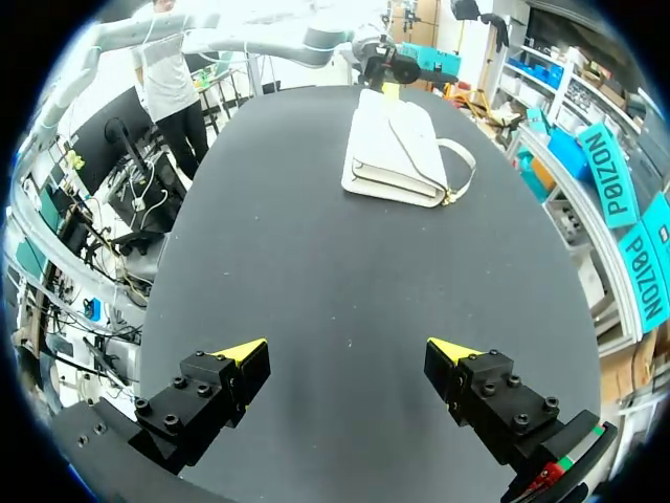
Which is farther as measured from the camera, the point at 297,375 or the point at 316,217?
the point at 316,217

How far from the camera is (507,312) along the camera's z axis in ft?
0.69

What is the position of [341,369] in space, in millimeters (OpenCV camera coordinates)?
(-5, 101, 188)

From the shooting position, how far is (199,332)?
0.649 feet

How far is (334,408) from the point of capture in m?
0.17

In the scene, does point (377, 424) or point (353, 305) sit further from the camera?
point (353, 305)

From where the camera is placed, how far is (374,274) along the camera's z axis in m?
0.24

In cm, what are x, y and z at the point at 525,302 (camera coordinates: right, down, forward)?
(23.3, 5.5, 21.7)

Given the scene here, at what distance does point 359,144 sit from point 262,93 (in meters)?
1.93

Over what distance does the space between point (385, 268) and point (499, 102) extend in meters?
3.94

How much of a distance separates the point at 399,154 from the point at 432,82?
4.682 feet

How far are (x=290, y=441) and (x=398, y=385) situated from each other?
0.12m

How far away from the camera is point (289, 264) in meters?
0.24

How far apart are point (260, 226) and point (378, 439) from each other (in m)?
0.28

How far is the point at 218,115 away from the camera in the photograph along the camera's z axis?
7.071ft

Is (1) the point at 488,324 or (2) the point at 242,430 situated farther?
(1) the point at 488,324

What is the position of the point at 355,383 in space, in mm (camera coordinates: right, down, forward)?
(8, 112, 181)

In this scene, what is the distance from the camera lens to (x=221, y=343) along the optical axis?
19.4 cm

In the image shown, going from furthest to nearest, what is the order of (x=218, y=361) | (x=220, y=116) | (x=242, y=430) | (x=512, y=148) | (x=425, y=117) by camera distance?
(x=220, y=116) → (x=512, y=148) → (x=425, y=117) → (x=242, y=430) → (x=218, y=361)

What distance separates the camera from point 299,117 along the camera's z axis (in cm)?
44.0

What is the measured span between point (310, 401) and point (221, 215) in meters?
0.27

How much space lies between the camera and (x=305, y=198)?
0.969 ft

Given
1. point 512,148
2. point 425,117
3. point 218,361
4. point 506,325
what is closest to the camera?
point 218,361
